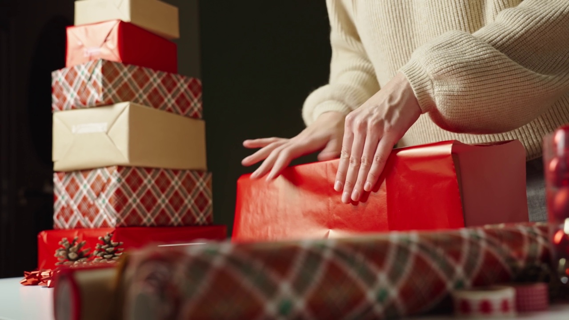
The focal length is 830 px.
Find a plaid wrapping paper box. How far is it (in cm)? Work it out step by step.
Pixel: (132, 198)
Opposite edges: (54, 199), (210, 197)
Span in the image = √((210 − 54)² + (199 − 197)²) = 156 px
True span ≈ 26.9 cm
Distance from the camera = focal length × true span / span in the image = 830 × 26.9 / 156 = 143.1 cm
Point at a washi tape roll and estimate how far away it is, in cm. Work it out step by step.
Pixel: (485, 302)
Opposite edges: (454, 303), (515, 301)
Span in the image = √((515 − 454)² + (303 − 301)²) = 61 px
True span ≈ 4.9 cm
Distance from the camera = focal length × true span / span in the image = 830 × 4.9 / 61 = 66.7 cm
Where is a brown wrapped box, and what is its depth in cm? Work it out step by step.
Pixel: (127, 138)
Opposite edges: (53, 136), (205, 141)
Span in the image = √((205 − 53)² + (141 − 136)²) = 152 px
True span ≈ 26.2 cm
Distance from the camera = focal length × true span / span in the image = 830 × 26.2 / 152 = 143.1 cm
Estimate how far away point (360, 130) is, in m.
0.98
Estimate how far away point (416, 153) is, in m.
0.88
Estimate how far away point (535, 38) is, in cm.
99.8
